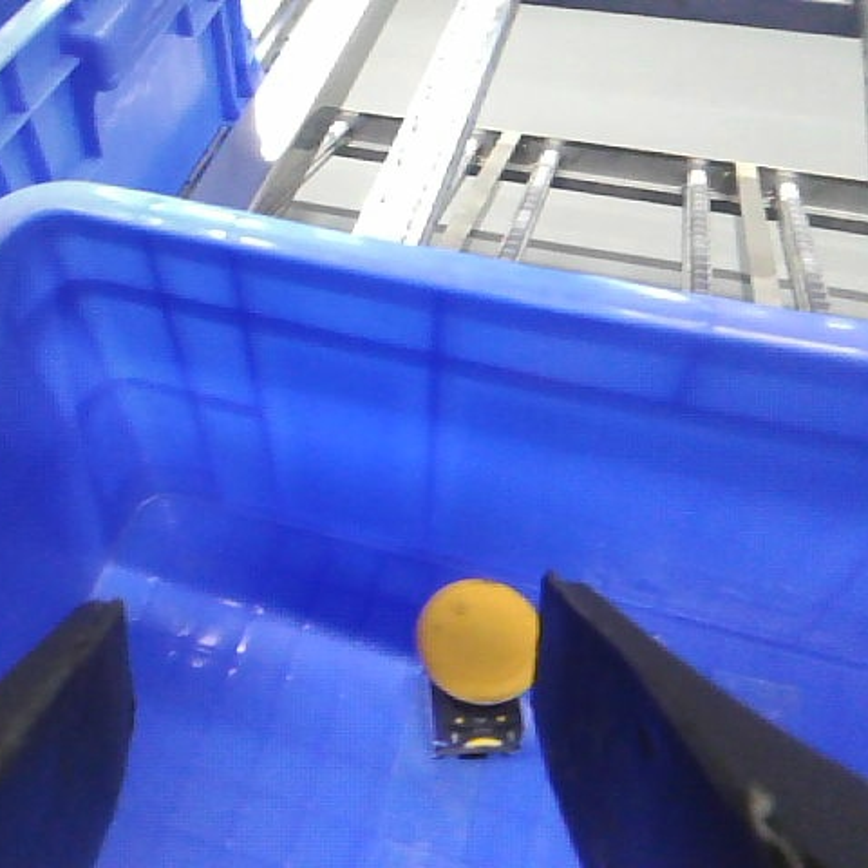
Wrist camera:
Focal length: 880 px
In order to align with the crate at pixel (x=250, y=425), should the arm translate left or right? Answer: left
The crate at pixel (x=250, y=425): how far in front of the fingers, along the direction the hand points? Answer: approximately 205mm
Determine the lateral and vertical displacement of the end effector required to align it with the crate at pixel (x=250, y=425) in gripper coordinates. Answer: 26mm to the left / 47mm down
